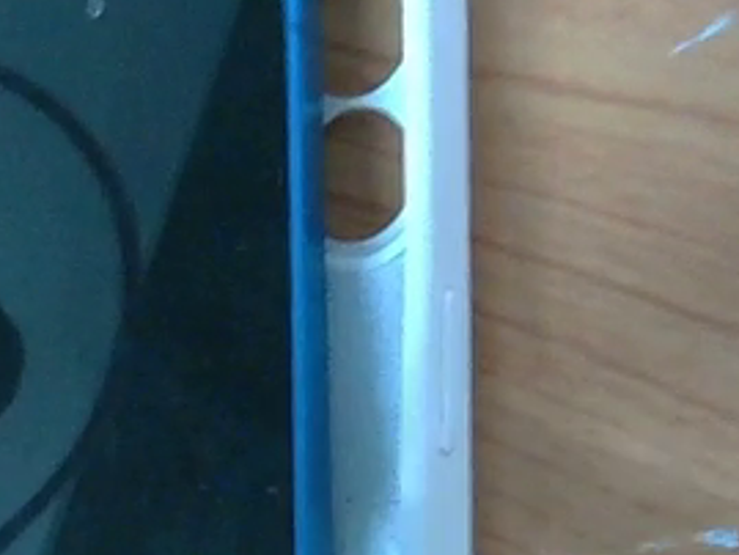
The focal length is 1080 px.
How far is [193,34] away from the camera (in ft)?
0.417

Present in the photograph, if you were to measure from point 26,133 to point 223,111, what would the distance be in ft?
0.100

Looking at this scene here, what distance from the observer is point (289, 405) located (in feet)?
0.389

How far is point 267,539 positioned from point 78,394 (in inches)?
1.25

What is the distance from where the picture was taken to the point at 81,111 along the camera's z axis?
134 millimetres

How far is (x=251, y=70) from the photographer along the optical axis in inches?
4.87

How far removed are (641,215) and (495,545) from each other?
41mm

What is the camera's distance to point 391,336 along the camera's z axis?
0.410 feet

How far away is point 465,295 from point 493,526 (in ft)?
0.088

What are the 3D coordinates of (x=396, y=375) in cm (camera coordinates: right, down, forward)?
(0.3, 1.1, 12.4)

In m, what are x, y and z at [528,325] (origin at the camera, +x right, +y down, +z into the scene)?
(0.018, 0.006, 0.123)

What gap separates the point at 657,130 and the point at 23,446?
0.282 ft

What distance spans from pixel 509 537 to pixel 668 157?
45 millimetres

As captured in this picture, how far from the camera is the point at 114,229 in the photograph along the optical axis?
130 millimetres

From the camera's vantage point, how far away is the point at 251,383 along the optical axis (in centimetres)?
12.1

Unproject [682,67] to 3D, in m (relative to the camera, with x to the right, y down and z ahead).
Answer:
(0.033, -0.022, 0.117)

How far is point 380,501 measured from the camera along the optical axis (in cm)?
12.3

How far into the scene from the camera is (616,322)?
0.390ft

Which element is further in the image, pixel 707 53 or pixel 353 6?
pixel 353 6
